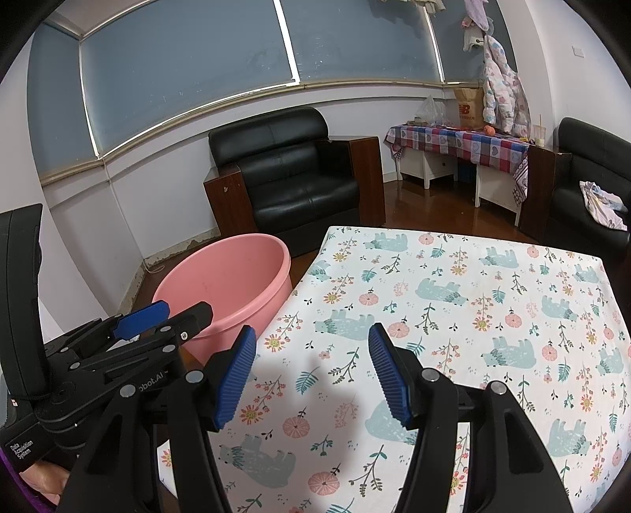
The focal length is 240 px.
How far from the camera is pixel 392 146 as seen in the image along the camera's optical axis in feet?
6.28

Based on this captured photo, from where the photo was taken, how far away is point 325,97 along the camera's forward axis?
150.0 centimetres

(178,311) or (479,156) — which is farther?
(479,156)

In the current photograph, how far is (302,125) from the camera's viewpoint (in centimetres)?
143.2

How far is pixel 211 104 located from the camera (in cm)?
127.8

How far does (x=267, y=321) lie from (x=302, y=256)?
1.02 meters

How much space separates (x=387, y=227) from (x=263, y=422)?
4.516 feet

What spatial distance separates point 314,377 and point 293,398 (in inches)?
1.16

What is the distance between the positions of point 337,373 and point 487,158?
1589 mm

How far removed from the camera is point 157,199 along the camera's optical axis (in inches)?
58.30

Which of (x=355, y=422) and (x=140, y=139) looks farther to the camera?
(x=140, y=139)

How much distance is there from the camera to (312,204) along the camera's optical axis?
3.763 ft

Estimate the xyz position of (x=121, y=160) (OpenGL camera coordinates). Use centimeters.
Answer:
(-137.4, 76.5, -119.4)

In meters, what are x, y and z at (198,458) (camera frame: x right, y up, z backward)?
(-0.029, -0.047, -0.041)

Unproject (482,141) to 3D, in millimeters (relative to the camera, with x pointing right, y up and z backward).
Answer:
(1042, 787, -1081)

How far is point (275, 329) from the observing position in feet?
0.86

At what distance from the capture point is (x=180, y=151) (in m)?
1.38

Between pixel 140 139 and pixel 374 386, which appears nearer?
pixel 374 386

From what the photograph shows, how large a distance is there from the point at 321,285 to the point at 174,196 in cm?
168.8

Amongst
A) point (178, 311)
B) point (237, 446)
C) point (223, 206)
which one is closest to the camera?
point (237, 446)

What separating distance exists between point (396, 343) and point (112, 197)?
1.96m

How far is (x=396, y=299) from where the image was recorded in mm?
275

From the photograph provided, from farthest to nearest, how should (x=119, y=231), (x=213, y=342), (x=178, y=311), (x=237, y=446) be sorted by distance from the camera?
1. (x=119, y=231)
2. (x=178, y=311)
3. (x=213, y=342)
4. (x=237, y=446)
